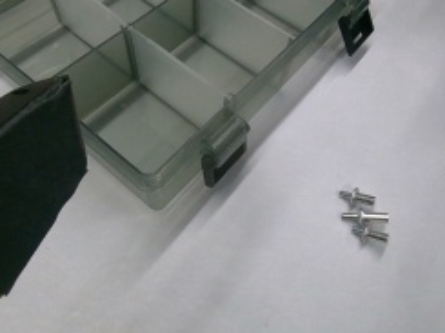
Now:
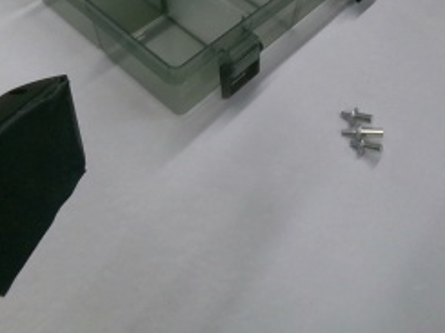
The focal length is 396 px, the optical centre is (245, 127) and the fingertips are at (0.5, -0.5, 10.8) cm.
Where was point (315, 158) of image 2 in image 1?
[314, 251]
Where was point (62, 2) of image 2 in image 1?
[14, 77]
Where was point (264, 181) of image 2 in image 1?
[256, 283]
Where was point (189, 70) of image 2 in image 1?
[166, 174]
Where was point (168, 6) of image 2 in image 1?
[138, 73]
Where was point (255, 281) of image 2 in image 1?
out of view
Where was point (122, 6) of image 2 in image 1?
[82, 81]
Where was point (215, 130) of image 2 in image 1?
[199, 223]
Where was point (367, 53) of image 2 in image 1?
[363, 115]
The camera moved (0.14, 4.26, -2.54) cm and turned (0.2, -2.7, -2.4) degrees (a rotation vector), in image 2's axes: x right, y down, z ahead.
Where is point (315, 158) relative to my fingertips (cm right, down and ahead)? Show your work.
In image 1: (314, 251)
Lens distortion: small
With the camera's turn undone = (314, 251) rotated by (-0.2, 2.7, 2.4) degrees = (328, 257)
Shift in y = 257 - 158 = 99 px
Pixels from centre = 257 - 127 = 130 px
Depth = (focal length · move down - pixels from centre · move ahead) / shift = (396 · 4.26 - 130 · (-2.54)) / 99 = (1686.96 - (-330.2)) / 99 = 2017.16 / 99 = 20.4 cm
Right of the camera = (x - centre x) · depth / focal length = (315 - 245) · 20.4 / 396 = 3.6 cm
Down from the camera = (y - centre y) · depth / focal length = (158 - 127) · 20.4 / 396 = 1.6 cm
From the fingertips = (right, down, depth) - fingertips = (3.6, 1.6, 20.4) - (0.5, -0.5, 10.8) = (3.1, 2.1, 9.6) cm
If I closed now, would that point be between the fingertips? no
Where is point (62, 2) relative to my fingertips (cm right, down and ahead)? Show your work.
In image 1: (14, 77)
Lens distortion: small
With the camera's turn undone = (14, 77) rotated by (-0.2, 2.7, 2.4) degrees = (41, 71)
Shift in y = 71 - 2 = 69 px
Pixels from centre = 71 - 127 = -56 px
Depth = (focal length · move down - pixels from centre · move ahead) / shift = (396 · 4.26 - (-56) · (-2.54)) / 69 = (1686.96 - 142.24) / 69 = 1544.72 / 69 = 22.4 cm
Right of the camera = (x - centre x) · depth / focal length = (62 - 245) · 22.4 / 396 = -10.4 cm
Down from the camera = (y - centre y) · depth / focal length = (2 - 127) · 22.4 / 396 = -7.1 cm
From the fingertips = (right, down, depth) - fingertips = (-10.4, -7.1, 22.4) - (0.5, -0.5, 10.8) = (-10.9, -6.6, 11.6) cm
If I closed now, would that point be between the fingertips? no
